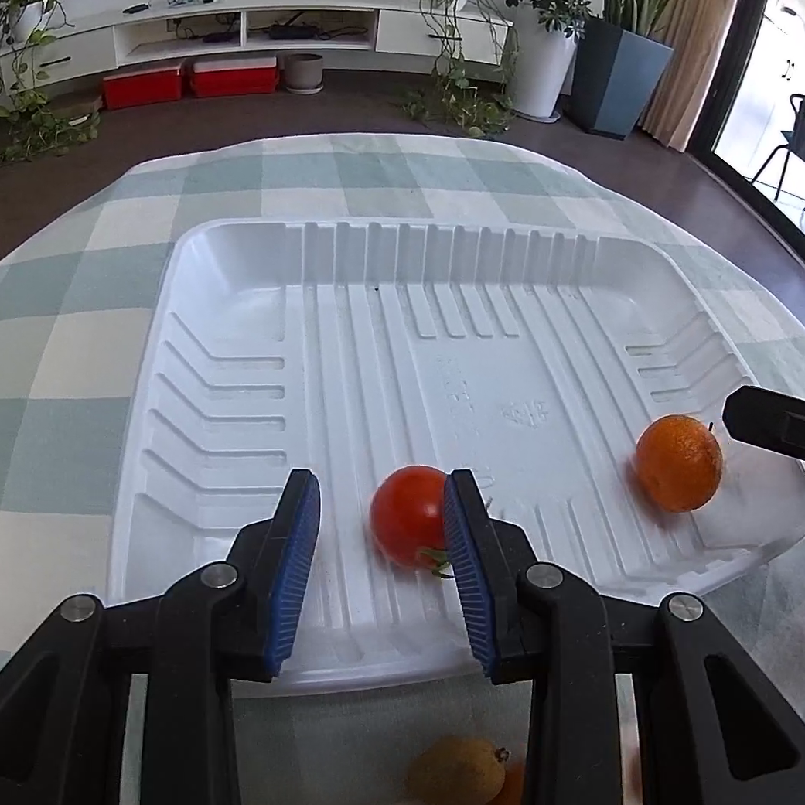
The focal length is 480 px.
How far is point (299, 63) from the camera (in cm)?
170.5
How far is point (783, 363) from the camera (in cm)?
27.4
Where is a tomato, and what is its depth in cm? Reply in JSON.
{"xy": [404, 512], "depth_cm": 15.0}
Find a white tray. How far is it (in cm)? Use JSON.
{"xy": [353, 352], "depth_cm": 23.3}
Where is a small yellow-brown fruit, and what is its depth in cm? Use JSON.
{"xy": [461, 760], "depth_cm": 10.2}
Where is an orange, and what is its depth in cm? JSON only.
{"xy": [675, 453], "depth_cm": 17.2}
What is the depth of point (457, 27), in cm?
160.9
